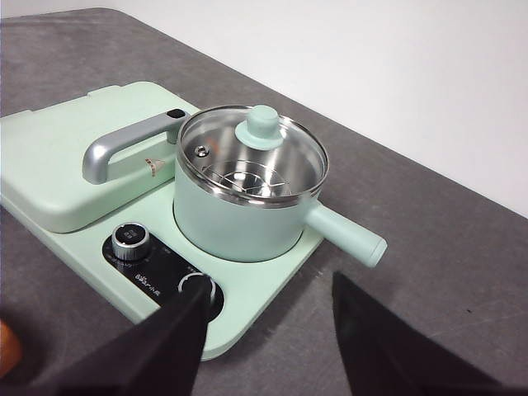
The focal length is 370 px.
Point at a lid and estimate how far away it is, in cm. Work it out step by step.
Pixel: (248, 154)
Endpoints: (177, 155), (327, 155)
Apparent span = 327 − 177 = 150 px
True span ≈ 15.6 cm
Depth = focal length × true span ÷ apparent span = 370 × 15.6 ÷ 150 = 38.5 cm
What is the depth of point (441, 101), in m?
0.658
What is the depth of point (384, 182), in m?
0.645
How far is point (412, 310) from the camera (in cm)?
45.5
